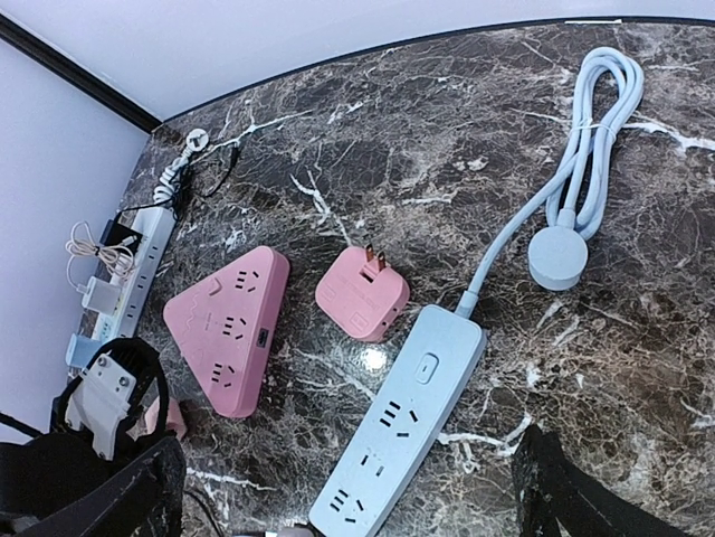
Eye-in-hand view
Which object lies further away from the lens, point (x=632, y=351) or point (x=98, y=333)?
point (x=98, y=333)
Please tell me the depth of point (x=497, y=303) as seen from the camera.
0.241 meters
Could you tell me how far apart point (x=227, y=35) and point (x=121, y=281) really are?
0.369 meters
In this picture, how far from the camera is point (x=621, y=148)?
0.222 meters
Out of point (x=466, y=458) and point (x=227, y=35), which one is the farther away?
point (x=227, y=35)
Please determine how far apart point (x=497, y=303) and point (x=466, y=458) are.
0.104 meters
